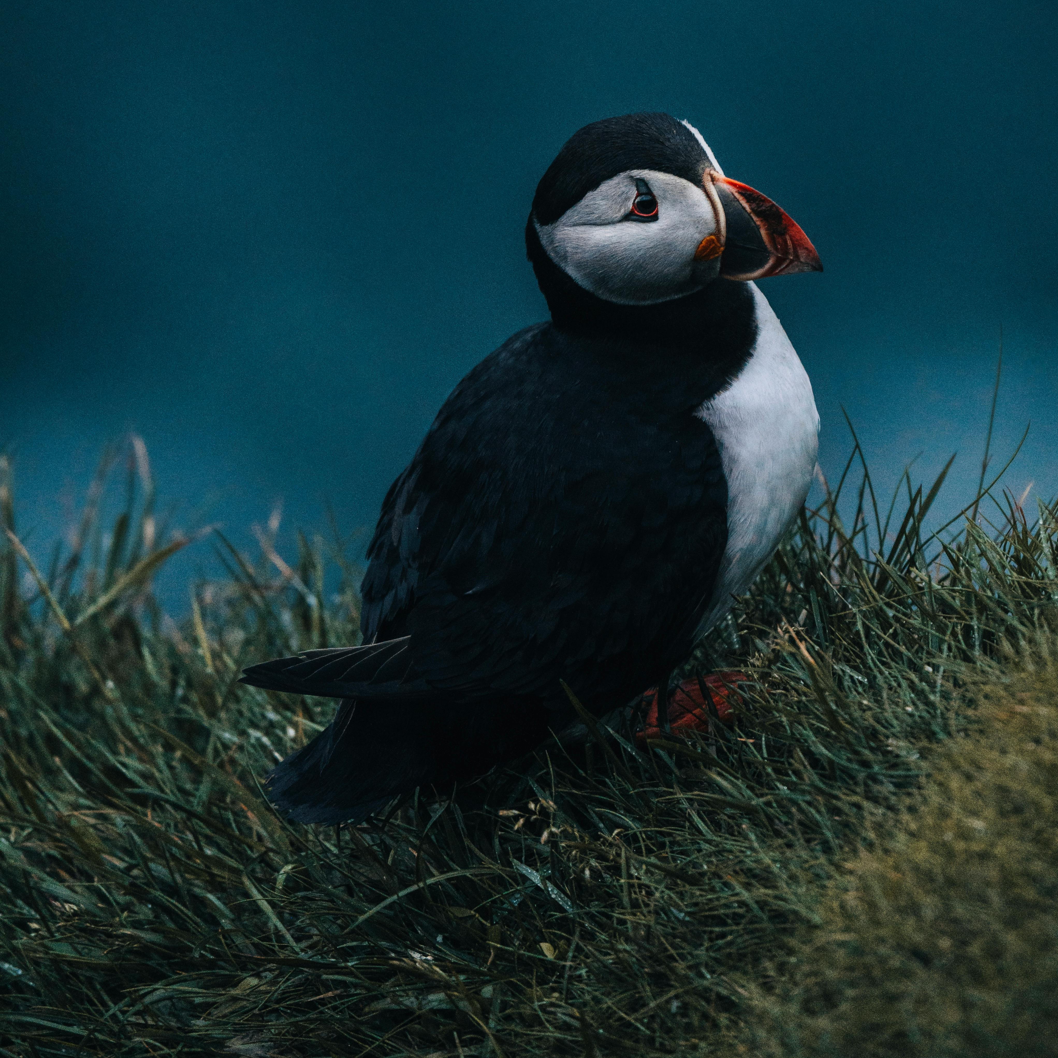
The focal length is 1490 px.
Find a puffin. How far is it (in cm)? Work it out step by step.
Location: (576, 484)
Endpoints: (366, 817), (752, 189)
Size in the image = sqrt((752 - 366)^2 + (817 - 189)^2) = 737 px
Physical size: about 21.5 cm
Distance = focal length * physical size / size in the image = 1490 * 21.5 / 737 = 43.5 cm
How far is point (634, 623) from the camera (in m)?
0.423
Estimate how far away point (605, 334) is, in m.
0.450
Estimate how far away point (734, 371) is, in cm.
44.9
